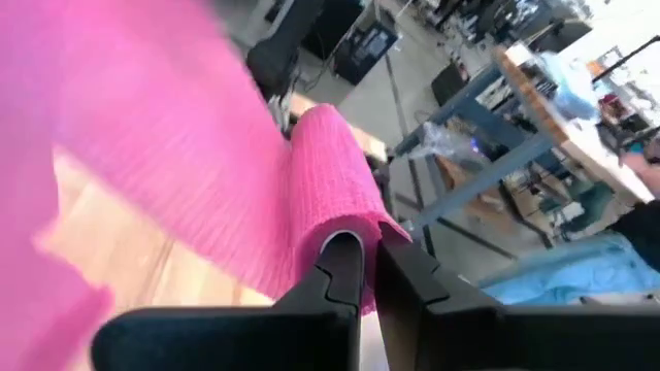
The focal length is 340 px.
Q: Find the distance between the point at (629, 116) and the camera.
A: 344.6 cm.
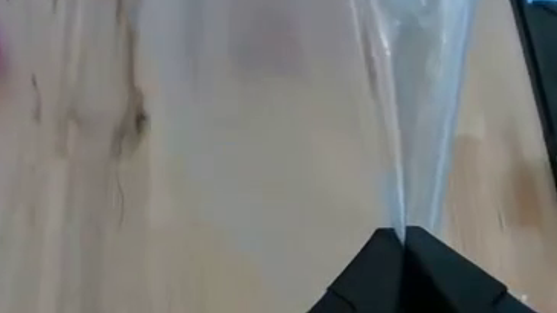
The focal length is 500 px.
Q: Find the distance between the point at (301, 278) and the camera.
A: 26.1 cm.
